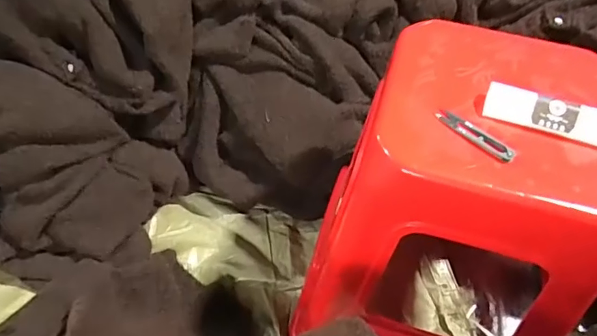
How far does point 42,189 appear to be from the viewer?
89.5 centimetres

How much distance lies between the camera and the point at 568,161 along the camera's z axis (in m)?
0.54

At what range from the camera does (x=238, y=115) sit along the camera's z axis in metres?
1.00

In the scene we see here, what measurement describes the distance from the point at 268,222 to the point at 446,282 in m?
0.39

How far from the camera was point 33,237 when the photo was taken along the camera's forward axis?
0.91m

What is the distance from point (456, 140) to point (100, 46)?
681 millimetres

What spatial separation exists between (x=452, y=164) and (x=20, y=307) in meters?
0.85

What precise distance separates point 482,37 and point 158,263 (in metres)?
0.72

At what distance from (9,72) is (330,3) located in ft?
1.98

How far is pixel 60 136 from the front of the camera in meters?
0.91

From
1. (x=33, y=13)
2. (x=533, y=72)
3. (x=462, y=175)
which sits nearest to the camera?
(x=462, y=175)

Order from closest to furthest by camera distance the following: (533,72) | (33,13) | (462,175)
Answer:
(462,175) → (533,72) → (33,13)

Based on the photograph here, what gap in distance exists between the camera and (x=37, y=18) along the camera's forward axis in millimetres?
910

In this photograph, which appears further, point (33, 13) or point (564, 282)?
point (33, 13)

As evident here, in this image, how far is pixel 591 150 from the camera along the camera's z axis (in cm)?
55.1

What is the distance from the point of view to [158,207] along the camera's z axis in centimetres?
106.8

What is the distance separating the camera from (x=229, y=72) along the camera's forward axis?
1.00 meters

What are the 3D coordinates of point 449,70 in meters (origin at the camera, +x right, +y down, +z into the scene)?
(0.200, -0.130, 0.639)

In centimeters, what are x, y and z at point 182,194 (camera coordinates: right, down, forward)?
(-25.1, 5.7, 104.6)

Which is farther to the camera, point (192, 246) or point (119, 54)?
point (192, 246)

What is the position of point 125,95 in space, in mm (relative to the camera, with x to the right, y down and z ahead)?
(-331, -138, 922)

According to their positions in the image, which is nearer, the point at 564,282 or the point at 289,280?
the point at 564,282

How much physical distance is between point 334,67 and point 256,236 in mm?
389
